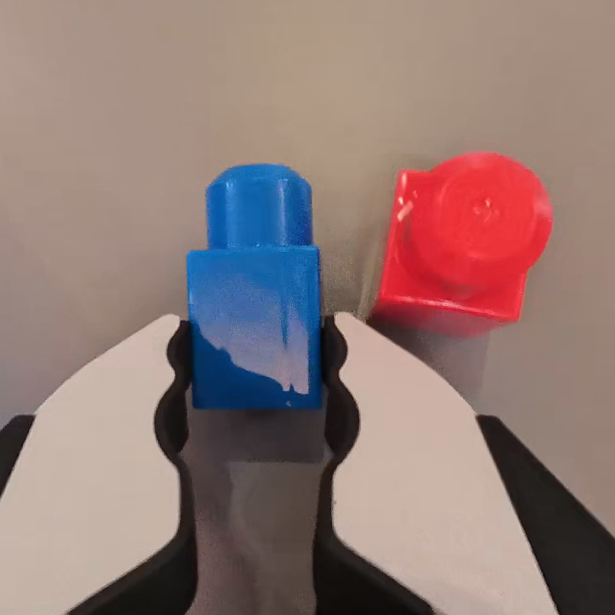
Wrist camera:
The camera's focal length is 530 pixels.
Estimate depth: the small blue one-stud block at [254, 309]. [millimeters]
123 mm
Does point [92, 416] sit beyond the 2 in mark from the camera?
Yes
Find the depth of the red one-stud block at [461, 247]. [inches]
4.2 in
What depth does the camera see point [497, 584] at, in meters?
0.065 m
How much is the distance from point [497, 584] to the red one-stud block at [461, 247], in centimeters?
6.1 cm
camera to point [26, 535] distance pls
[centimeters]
6.6 cm
